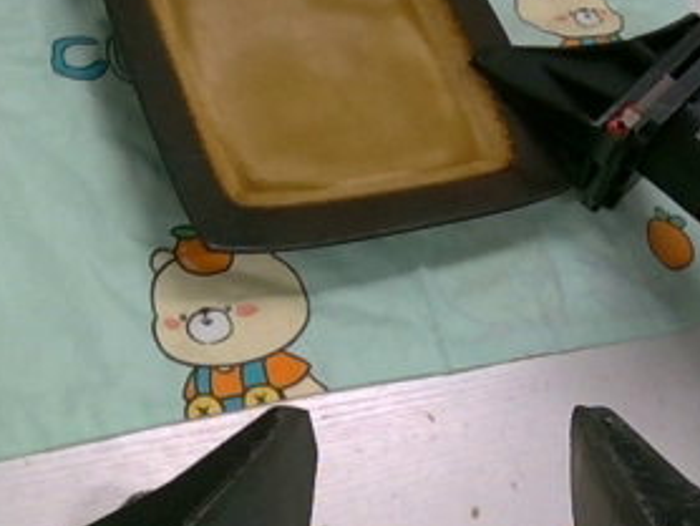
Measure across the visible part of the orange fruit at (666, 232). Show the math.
Real size: about 3.8 cm
Endpoints: (656, 207), (680, 268)
Size in the image = sqrt((680 - 656)^2 + (268 - 207)^2) = 66 px
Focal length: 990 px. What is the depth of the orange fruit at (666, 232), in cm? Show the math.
Depth = focal length * real size / size in the image = 990 * 3.8 / 66 = 57.0 cm
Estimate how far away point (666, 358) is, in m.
0.522
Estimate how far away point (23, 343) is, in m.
0.376
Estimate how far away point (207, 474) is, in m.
0.113
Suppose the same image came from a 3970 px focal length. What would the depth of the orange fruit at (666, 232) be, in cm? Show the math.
Depth = focal length * real size / size in the image = 3970 * 3.8 / 66 = 228.6 cm
